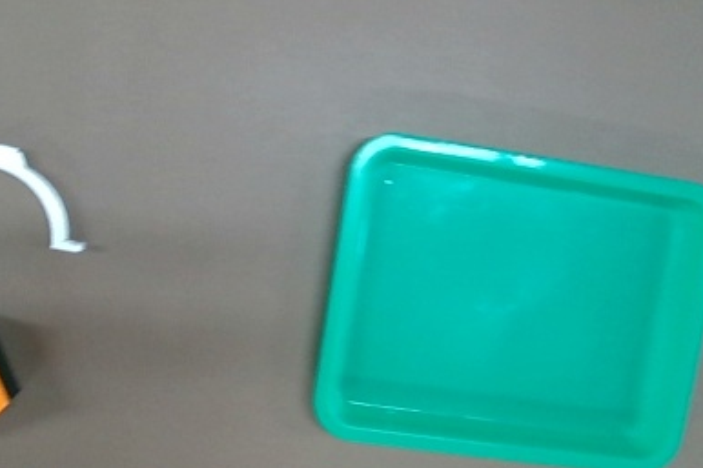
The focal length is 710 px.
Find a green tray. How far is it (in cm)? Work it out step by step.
Position in the image: (523, 306)
Opposite edges: (493, 457), (543, 159)
Size in the image = sqrt((543 - 493)^2 + (457 - 159)^2) = 302 px
Physical size ≈ 26.1 cm
Distance = focal length * physical size / size in the image = 710 * 26.1 / 302 = 61.4 cm
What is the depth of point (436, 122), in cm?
60.6
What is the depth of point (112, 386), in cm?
60.9
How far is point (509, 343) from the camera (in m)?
0.631
